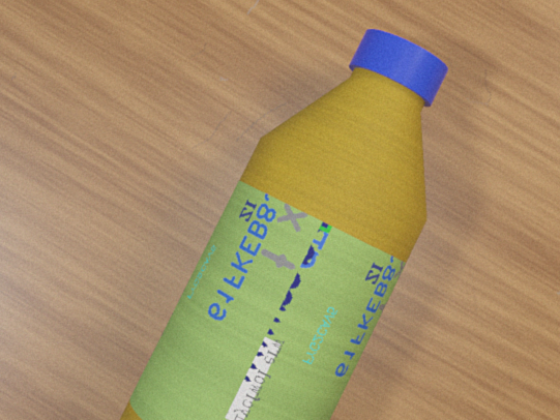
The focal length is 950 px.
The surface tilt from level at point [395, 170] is 42 degrees.
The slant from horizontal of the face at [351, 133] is 31 degrees.
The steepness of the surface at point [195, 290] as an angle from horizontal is 60 degrees.
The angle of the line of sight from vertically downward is 3 degrees.
